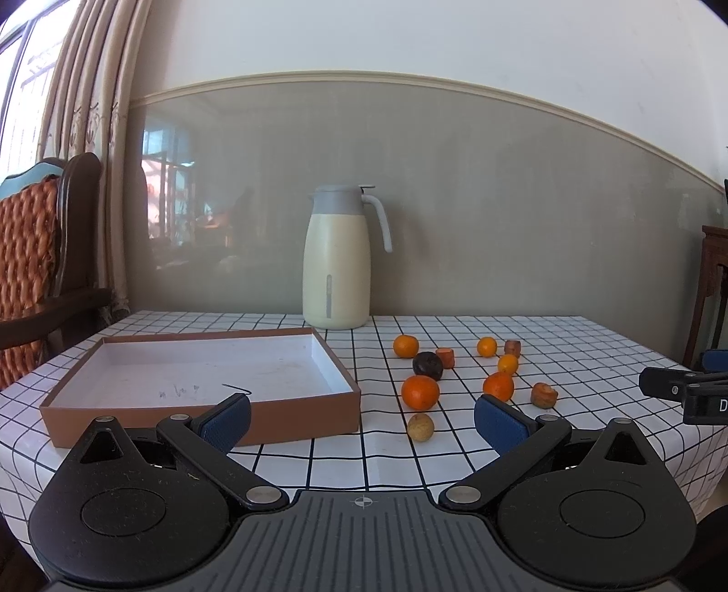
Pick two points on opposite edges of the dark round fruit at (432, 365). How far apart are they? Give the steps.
Physical span ≈ 4.5 cm
Edges: (412, 360), (444, 369)
Span in pixels = √((444 - 412)² + (369 - 360)²) = 33 px
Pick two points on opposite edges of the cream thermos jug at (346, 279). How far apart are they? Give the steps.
Physical span ≈ 26.8 cm
Edges: (344, 330), (350, 186)
Span in pixels = √((350 - 344)² + (330 - 186)²) = 144 px
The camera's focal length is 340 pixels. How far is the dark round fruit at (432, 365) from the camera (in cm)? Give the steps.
Distance from the camera = focal length × physical span / span in pixels = 340 × 4.5 / 33 = 46.4 cm
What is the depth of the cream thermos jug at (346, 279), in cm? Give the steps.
Distance from the camera = focal length × physical span / span in pixels = 340 × 26.8 / 144 = 63.3 cm
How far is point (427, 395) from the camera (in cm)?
35.7
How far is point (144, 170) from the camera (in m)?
0.669
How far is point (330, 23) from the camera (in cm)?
61.8
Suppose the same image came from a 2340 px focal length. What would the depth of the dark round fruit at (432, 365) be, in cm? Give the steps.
Distance from the camera = focal length × physical span / span in pixels = 2340 × 4.5 / 33 = 319.1 cm
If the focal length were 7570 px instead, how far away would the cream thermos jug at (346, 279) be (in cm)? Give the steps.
Distance from the camera = focal length × physical span / span in pixels = 7570 × 26.8 / 144 = 1408.9 cm
